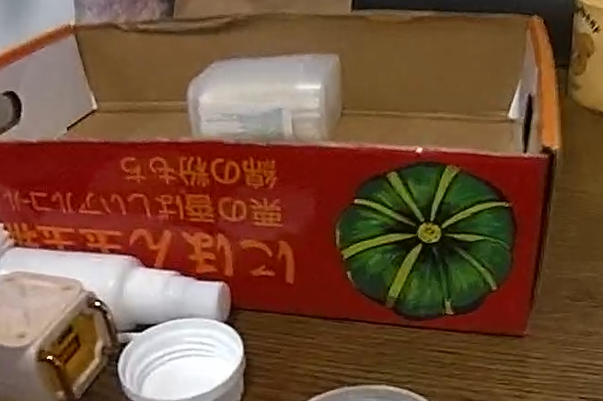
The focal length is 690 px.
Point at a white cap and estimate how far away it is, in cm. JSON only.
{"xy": [181, 374], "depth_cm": 20.4}
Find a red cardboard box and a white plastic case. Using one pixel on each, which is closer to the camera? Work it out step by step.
Red cardboard box: at (195, 204), depth ≈ 23.2 cm
White plastic case: at (264, 108), depth ≈ 38.0 cm
Depths: 23.2 < 38.0
Closer: red cardboard box
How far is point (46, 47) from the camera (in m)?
0.414
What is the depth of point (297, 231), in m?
0.231
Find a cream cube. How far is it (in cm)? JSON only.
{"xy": [29, 342], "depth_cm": 19.1}
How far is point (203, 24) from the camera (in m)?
0.427
